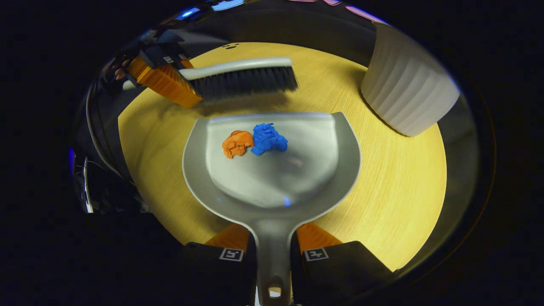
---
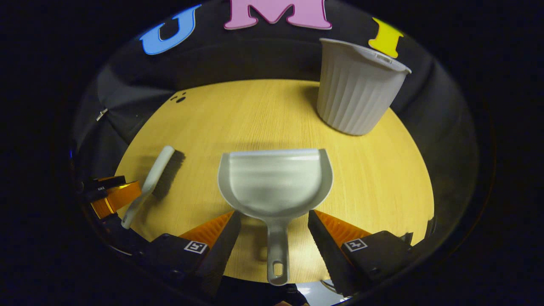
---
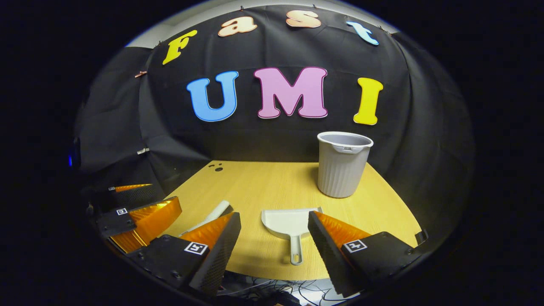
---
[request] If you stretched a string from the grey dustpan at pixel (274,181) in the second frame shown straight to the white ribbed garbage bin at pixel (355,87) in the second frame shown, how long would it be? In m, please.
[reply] 0.240
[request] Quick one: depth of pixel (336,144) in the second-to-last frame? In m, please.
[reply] 0.268
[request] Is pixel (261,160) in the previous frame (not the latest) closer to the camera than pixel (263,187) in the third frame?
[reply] yes
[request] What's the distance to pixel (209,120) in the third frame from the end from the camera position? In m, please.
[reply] 0.180
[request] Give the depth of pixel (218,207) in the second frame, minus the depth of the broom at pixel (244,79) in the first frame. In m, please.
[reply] 0.073
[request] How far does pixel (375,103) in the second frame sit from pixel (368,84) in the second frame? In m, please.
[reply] 0.050
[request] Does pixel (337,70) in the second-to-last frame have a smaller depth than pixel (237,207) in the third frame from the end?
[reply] no
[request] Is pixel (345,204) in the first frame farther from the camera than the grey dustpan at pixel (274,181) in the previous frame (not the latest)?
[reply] no
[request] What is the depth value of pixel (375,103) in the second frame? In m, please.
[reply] 0.185
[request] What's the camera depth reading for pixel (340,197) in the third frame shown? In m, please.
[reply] 0.464
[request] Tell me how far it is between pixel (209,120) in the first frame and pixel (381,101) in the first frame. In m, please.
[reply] 0.266
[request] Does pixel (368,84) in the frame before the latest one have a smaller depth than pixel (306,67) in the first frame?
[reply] yes
